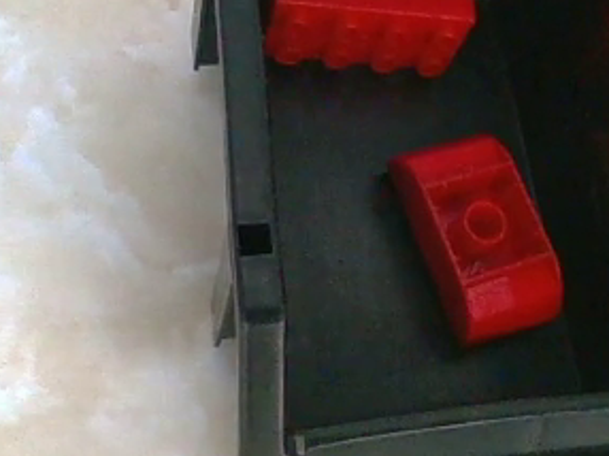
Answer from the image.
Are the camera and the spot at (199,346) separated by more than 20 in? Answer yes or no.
No

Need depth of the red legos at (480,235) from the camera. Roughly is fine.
25 cm.

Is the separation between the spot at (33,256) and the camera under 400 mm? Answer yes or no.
Yes

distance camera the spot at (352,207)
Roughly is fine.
About 27 cm from the camera.

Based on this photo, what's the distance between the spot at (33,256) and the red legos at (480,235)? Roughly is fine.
13 cm

